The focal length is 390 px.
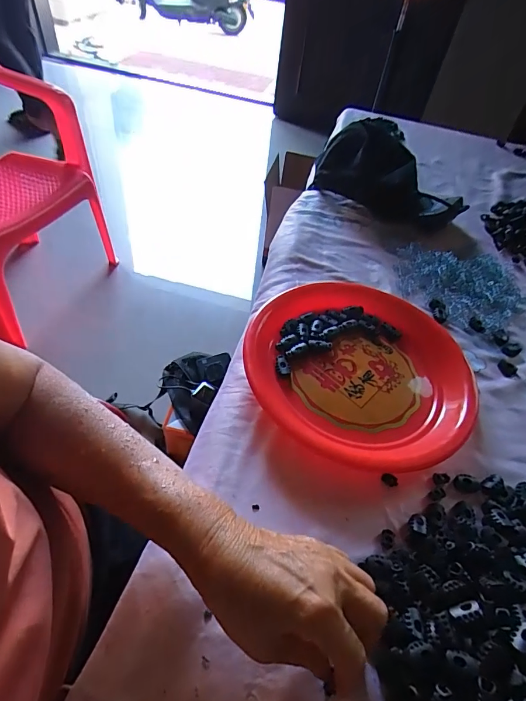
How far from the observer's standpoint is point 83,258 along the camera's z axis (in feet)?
4.95

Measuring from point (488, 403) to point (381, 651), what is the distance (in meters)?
0.29

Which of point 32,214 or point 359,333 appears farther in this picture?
point 32,214

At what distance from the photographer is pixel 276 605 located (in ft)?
0.80

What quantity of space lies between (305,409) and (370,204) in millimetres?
456

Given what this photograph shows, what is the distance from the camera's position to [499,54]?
4.114 feet

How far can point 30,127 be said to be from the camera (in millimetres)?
1689

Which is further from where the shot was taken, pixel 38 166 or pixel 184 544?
pixel 38 166

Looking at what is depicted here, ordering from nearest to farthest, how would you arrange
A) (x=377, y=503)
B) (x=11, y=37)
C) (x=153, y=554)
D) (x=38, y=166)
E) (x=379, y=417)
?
(x=153, y=554) < (x=377, y=503) < (x=379, y=417) < (x=38, y=166) < (x=11, y=37)

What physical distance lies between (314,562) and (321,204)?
1.926ft

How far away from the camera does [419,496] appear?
376 mm

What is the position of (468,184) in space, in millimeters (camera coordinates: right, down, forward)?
(430, -348, 822)

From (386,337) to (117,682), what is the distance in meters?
0.42

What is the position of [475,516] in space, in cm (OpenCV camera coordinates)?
(20.0, 15.6, 36.9)

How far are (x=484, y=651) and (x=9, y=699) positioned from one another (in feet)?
0.99

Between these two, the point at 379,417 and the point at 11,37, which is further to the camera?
the point at 11,37

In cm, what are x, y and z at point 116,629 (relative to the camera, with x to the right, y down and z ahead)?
(-11.1, 21.0, 29.5)

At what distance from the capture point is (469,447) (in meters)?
0.41

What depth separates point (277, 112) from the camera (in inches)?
83.50

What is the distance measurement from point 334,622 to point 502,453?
278 mm

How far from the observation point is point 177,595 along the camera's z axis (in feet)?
1.00

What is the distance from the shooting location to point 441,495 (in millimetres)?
378

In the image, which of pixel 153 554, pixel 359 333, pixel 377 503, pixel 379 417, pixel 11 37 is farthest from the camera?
pixel 11 37
